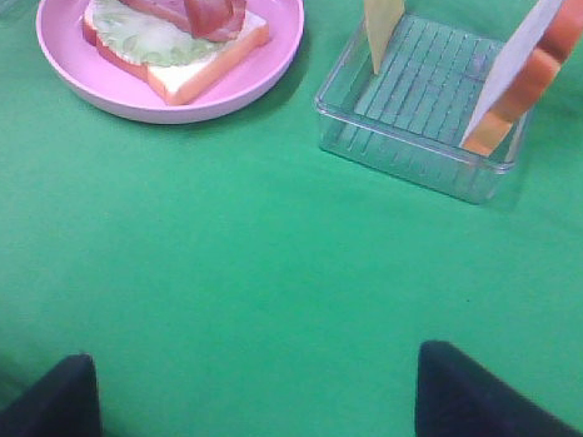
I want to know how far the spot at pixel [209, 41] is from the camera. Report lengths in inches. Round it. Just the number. 19
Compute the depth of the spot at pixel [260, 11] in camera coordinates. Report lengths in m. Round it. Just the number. 0.53
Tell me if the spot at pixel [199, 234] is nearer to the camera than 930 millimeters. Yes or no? yes
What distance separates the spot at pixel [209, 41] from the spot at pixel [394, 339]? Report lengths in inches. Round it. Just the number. 10
